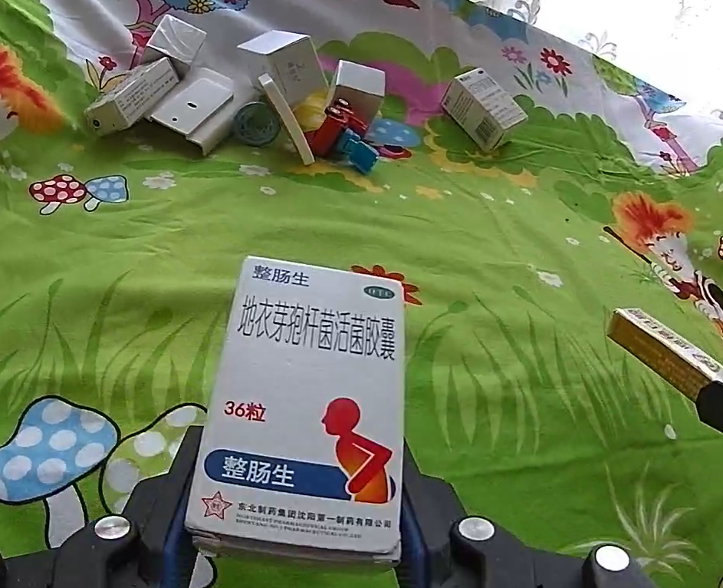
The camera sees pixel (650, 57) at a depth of 52.1 centimeters.
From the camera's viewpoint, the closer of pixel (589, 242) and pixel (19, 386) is pixel (19, 386).
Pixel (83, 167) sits 26.2 centimeters from the camera.
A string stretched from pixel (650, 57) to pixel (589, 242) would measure 40.6 centimeters.
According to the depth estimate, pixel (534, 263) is 30.6 centimeters from the camera.
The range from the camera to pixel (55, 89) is 25.9 centimeters.
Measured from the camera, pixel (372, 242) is 27.3 centimeters away.
